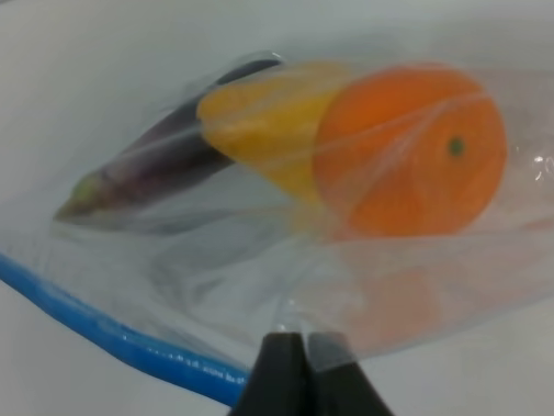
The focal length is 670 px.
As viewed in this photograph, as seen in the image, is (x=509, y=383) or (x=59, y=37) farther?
(x=59, y=37)

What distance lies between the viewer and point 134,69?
506 millimetres

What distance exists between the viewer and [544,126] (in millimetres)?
293

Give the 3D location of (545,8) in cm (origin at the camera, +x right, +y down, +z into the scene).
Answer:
(12.3, -9.2, 30.8)

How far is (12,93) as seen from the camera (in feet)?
1.990

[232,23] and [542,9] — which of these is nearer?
[542,9]

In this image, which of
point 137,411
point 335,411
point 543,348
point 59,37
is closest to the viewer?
point 335,411

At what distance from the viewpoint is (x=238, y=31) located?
17.58 inches

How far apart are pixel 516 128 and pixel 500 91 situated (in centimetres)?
2.2

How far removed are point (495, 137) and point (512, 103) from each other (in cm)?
2.4

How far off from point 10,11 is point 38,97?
145mm

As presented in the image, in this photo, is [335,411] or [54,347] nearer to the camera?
[335,411]

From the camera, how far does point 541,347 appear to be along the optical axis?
0.847ft

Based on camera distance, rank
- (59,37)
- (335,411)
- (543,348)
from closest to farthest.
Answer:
1. (335,411)
2. (543,348)
3. (59,37)

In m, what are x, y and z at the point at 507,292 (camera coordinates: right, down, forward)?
(0.095, 0.035, 0.277)

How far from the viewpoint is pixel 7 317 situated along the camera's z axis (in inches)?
19.51

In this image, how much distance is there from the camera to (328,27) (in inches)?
15.51

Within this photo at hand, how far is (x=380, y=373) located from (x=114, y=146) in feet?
0.906

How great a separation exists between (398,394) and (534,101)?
143mm

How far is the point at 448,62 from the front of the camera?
1.098 feet

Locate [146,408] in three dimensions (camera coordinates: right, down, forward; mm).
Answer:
(-74, 114, 383)

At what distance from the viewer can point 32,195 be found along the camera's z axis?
530 millimetres

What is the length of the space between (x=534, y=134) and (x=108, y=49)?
0.360 m
